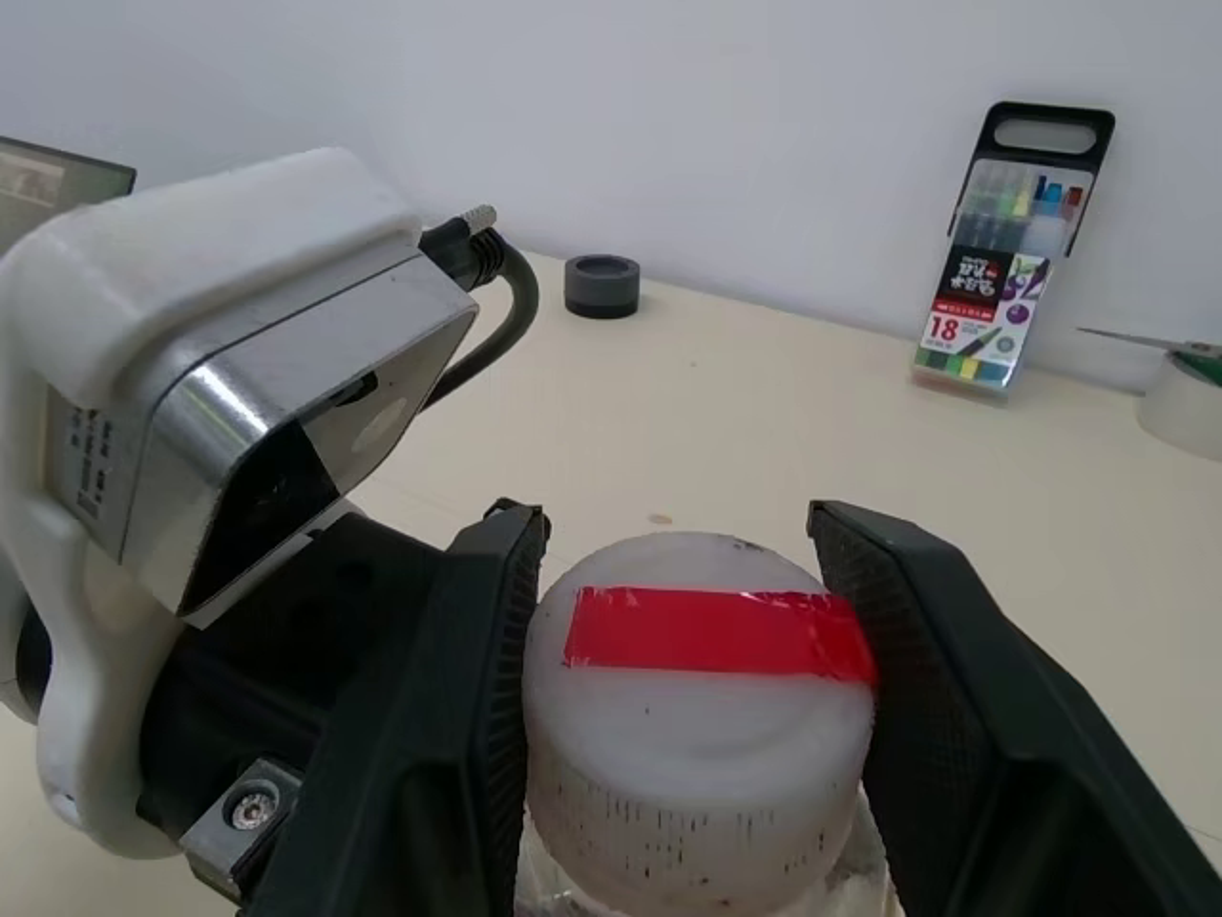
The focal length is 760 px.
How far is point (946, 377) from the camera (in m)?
0.56
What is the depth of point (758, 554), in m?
0.09
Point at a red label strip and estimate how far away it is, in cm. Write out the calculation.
Location: (625, 625)
Opposite edges: (572, 622), (865, 640)
Size in the image = √((865 - 572)² + (640 - 622)²) = 294 px
Physical size ≈ 3.0 cm
Distance from the camera = focal length · physical size / size in the image = 760 · 3.0 / 294 = 7.8 cm
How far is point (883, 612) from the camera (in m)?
0.08
